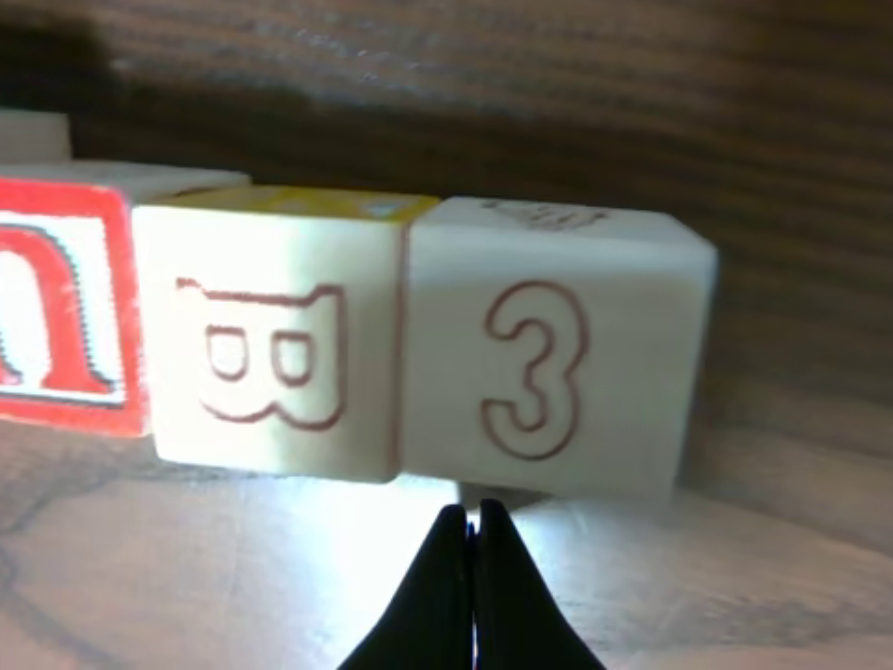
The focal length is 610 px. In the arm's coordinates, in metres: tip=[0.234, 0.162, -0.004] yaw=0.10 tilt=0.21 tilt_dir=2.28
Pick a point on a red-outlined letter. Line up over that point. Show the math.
Red-outlined letter: pixel (538, 306)
Spot straight below the gripper: (467, 521)
Error right in the image ≈ 0.011 m
Error up in the image ≈ 0.045 m
Image right, in the arm's axes = (cos(yaw), sin(yaw)) = (cos(0.10), sin(0.10)) = (0.995, 0.100)
Image up, in the arm's axes = (-sin(yaw), cos(yaw)) = (-0.100, 0.995)
Move = error right × image right + error up × image up = 0.011 × (0.995, 0.100) + 0.045 × (-0.100, 0.995) = (0.006, 0.046) m
New position = tip + move = (0.234, 0.162) + (0.006, 0.046) = (0.240, 0.208) m
Length of the move = √(0.006² + 0.046²) = 0.046 m
Lined up to begin with (within 0.02 m)? 0.046 ≥ 0.02, so no
